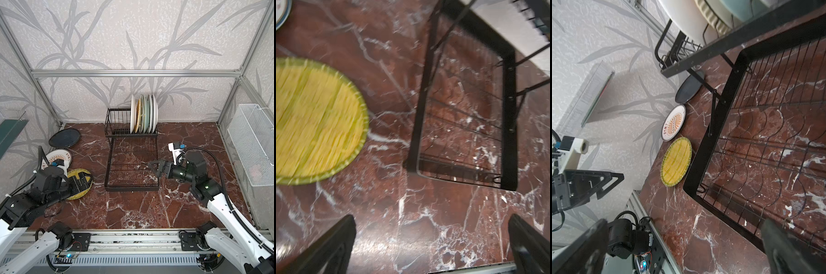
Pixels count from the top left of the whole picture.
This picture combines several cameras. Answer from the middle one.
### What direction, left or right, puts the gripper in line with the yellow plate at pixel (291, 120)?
To reach the yellow plate at pixel (291, 120), the hand has to go left.

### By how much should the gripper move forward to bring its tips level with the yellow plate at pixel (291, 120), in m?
The gripper's remaining advance to be level with the yellow plate at pixel (291, 120) is 0.158 m.

